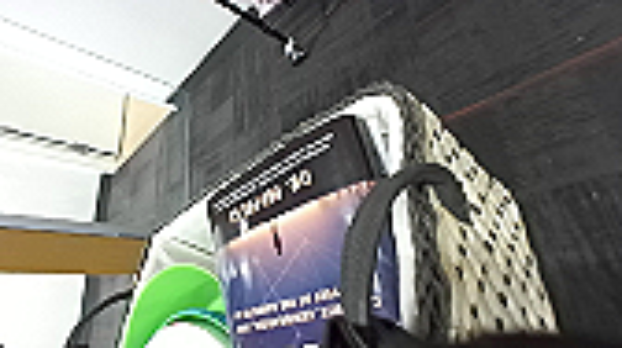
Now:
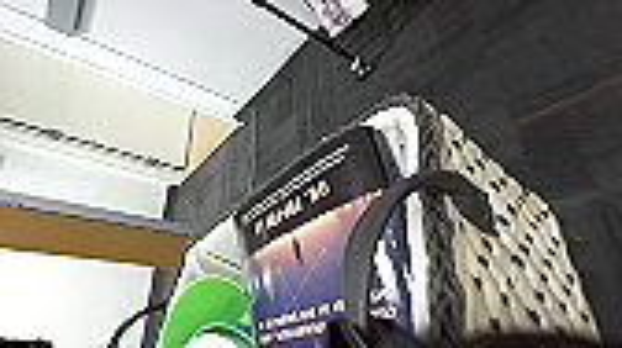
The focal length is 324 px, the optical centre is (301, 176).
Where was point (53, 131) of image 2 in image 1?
out of view
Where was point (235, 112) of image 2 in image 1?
[168, 96]
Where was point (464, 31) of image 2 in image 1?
[399, 15]
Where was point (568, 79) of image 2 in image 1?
[496, 73]
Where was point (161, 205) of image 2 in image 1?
[93, 196]
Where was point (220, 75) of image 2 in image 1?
[145, 54]
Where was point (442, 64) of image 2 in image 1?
[377, 51]
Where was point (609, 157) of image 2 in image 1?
[531, 157]
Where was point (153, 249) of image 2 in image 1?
[68, 256]
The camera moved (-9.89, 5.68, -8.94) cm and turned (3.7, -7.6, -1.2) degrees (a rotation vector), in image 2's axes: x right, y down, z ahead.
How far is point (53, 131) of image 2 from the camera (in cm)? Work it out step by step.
Match in image 1: out of view, so can't triangulate
Estimated depth ≈ 270.1 cm
